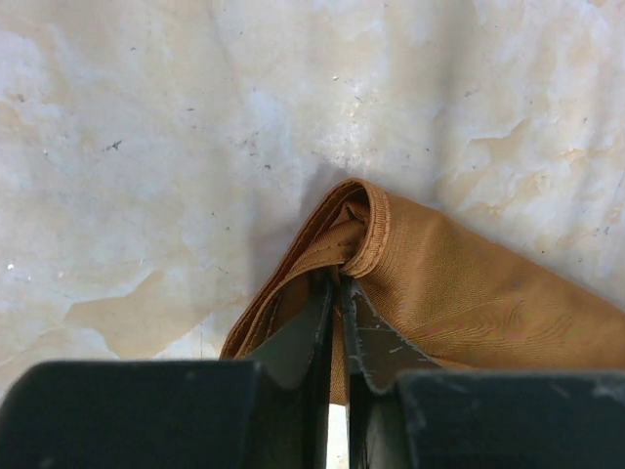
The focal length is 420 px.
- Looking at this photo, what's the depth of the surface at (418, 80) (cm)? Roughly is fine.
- 14 centimetres
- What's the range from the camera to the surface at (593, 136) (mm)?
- 176 millimetres
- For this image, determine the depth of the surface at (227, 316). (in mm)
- 152 millimetres
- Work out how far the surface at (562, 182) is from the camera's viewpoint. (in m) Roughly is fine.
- 0.18 metres
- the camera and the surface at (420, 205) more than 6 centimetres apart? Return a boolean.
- true
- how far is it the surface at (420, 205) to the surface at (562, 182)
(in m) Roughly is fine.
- 0.08 metres
